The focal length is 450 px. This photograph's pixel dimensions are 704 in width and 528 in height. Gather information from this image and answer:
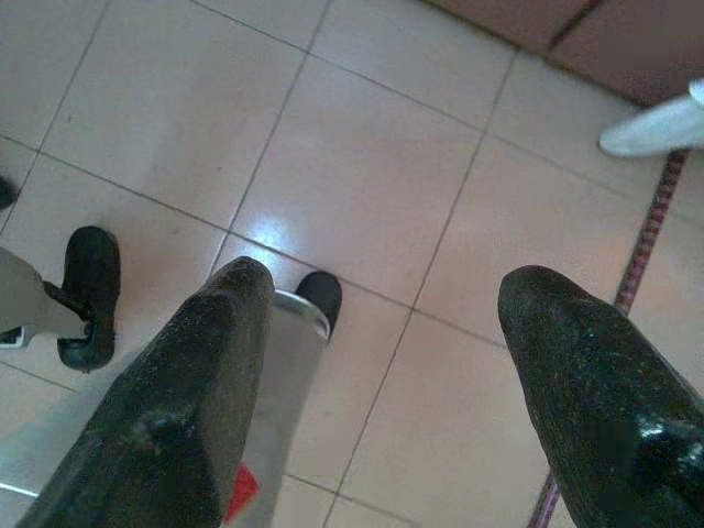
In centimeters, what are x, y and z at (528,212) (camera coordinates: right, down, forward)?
(27.9, -7.0, 70.3)

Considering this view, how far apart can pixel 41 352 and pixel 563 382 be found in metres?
0.779

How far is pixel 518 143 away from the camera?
701 mm

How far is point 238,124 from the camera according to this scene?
66.3 cm

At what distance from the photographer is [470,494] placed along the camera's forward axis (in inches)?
27.22

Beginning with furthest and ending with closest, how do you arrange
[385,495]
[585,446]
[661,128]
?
[385,495] → [661,128] → [585,446]

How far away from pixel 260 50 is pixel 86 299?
43.9 cm

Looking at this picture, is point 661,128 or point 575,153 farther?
point 575,153

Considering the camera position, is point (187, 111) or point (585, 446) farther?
point (187, 111)

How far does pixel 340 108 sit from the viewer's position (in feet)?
2.224

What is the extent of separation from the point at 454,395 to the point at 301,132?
18.41 inches

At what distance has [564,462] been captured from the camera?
71 mm

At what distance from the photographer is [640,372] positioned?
6.1cm

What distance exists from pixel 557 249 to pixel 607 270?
0.291ft

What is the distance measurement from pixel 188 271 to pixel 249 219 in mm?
117

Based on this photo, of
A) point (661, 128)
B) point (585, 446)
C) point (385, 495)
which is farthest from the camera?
point (385, 495)

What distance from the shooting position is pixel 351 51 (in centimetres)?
68.0

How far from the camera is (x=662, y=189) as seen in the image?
28.72 inches

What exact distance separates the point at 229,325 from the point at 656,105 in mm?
814

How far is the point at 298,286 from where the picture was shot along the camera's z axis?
2.142 feet

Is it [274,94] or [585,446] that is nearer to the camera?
[585,446]

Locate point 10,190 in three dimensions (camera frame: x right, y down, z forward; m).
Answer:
(-0.485, -0.094, 0.627)

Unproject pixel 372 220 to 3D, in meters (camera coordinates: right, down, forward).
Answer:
(0.031, -0.056, 0.681)
